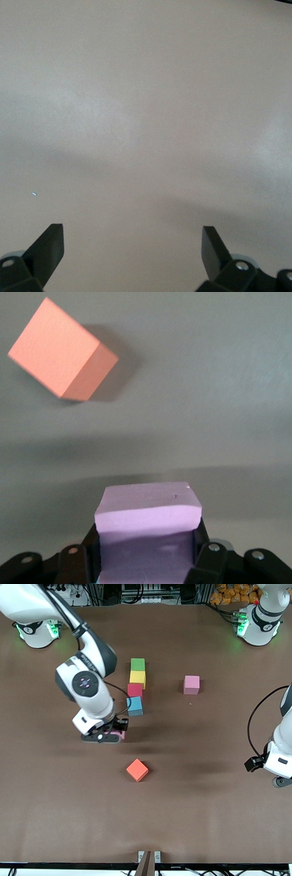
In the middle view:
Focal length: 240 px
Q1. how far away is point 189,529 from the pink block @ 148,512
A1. 2.6 centimeters

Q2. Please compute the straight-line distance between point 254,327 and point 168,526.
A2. 21.8 centimeters

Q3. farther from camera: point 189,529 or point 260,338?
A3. point 260,338

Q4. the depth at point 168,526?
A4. 13.8 centimeters

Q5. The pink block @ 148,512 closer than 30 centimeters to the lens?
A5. yes

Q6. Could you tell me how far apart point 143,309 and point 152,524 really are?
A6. 21.7 centimeters

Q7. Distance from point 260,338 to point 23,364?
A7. 22.8 centimeters

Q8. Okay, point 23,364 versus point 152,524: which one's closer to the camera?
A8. point 152,524

